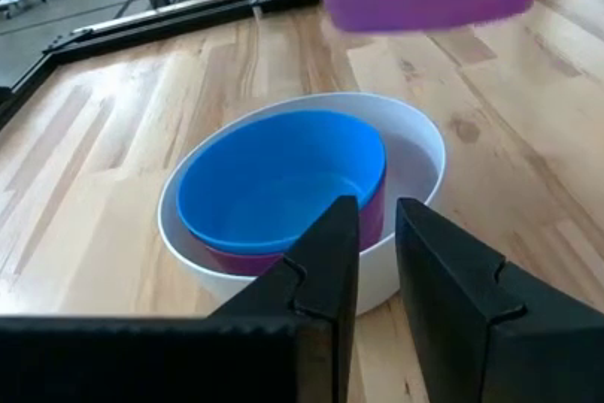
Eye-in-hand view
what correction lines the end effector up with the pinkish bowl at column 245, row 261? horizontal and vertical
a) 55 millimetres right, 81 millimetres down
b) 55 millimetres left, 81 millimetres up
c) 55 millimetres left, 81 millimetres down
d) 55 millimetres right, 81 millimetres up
c
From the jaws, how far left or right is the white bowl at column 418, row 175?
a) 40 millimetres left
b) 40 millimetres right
b
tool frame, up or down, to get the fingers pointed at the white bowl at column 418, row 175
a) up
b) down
b
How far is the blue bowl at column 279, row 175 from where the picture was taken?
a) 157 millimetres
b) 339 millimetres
b
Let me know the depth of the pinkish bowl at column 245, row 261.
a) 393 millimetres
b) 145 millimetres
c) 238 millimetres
c
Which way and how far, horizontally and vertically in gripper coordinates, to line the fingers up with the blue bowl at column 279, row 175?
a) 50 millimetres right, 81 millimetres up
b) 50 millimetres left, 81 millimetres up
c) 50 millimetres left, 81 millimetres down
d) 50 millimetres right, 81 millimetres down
c
